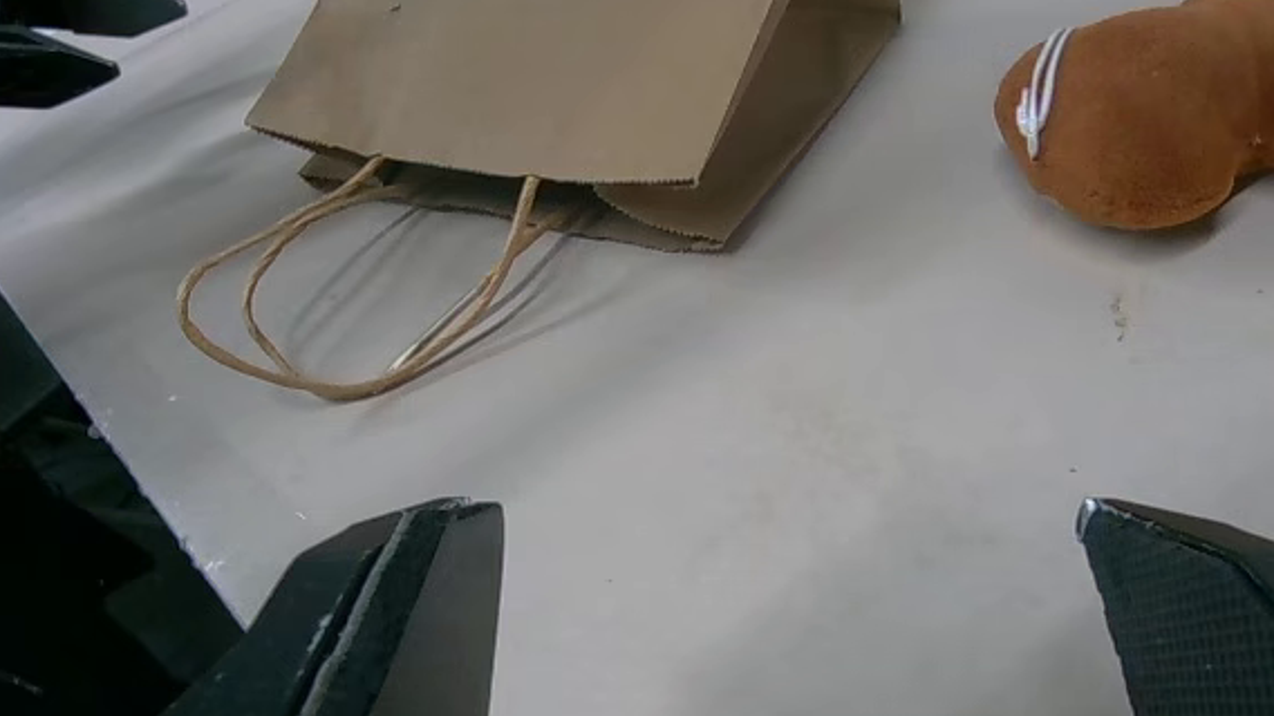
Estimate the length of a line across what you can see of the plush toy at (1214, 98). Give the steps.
Physical size ≈ 4.5 cm
Edges: (1184, 3), (1240, 178)
Apparent size = √((1240 − 1184)² + (178 − 3)²) = 184 px
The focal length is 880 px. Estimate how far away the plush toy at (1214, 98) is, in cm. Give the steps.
Depth = focal length × physical size / apparent size = 880 × 4.5 / 184 = 21.5 cm
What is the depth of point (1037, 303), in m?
0.216
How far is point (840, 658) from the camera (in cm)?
17.4
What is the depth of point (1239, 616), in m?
0.072
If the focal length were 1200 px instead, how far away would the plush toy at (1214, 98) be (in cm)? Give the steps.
Depth = focal length × physical size / apparent size = 1200 × 4.5 / 184 = 29.3 cm
